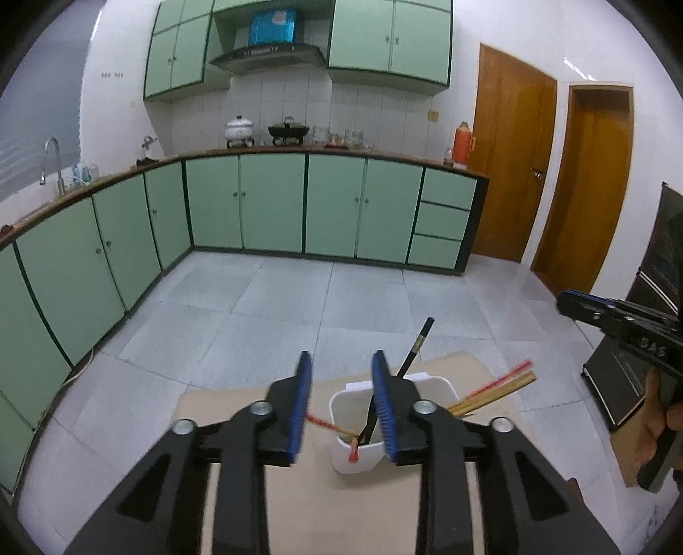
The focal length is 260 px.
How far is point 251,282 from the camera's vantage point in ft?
5.166

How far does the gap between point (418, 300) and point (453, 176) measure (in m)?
0.832

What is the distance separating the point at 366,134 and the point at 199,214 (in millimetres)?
1426

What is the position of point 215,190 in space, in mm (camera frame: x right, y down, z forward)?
(-884, -705, 1600)

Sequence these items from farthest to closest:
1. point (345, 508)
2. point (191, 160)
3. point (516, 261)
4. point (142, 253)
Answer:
point (516, 261)
point (191, 160)
point (142, 253)
point (345, 508)

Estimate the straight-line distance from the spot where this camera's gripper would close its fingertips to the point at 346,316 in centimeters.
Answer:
125.6

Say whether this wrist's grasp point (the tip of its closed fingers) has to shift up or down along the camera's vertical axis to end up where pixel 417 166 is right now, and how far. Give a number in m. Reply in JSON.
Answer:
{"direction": "up", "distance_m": 0.801}

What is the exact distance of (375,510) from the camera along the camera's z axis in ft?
0.805

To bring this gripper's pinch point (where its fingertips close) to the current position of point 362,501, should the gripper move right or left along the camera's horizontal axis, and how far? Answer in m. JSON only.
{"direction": "right", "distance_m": 0.028}

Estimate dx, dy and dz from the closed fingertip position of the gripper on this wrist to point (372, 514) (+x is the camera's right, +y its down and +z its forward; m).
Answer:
(0.039, 0.249, 0.110)

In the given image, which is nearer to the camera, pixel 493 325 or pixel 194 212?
pixel 493 325

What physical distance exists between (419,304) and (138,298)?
1717 millimetres

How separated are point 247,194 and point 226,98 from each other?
3.461 feet

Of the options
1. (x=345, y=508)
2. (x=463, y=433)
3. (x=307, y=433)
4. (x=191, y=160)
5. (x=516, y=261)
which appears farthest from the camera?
(x=516, y=261)

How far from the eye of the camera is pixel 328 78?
1555 millimetres

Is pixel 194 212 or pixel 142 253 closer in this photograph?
pixel 142 253

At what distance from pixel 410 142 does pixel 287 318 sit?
163.8 cm

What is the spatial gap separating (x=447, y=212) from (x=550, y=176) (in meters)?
1.385

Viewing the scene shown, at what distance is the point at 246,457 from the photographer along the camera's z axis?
0.194 feet

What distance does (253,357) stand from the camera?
42.91 inches

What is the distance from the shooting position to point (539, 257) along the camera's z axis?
2.052 metres

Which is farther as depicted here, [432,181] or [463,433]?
[432,181]

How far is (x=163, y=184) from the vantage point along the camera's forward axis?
4.356 feet

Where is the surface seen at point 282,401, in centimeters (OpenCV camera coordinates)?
(-2.2, 4.1, 8.8)

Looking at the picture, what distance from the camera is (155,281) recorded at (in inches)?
57.85

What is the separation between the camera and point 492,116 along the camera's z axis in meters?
1.563

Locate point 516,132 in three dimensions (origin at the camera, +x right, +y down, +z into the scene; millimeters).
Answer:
(1531, -1379, 1595)
